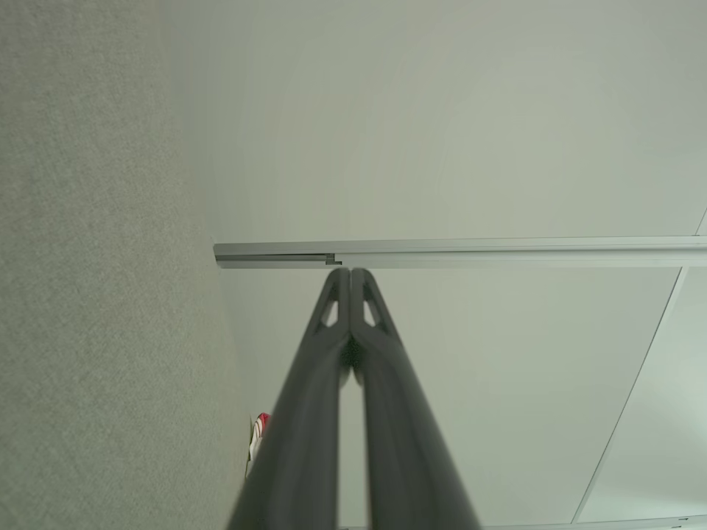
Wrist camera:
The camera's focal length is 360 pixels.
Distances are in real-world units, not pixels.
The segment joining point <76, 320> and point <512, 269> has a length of 0.76m.
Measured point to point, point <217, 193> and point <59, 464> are 0.57m apart.
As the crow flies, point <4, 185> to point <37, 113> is 0.04m.
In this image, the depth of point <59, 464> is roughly 0.19m.
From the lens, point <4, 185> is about 0.16m away.
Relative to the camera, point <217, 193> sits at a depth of 0.69m.
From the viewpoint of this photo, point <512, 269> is 0.77m away.
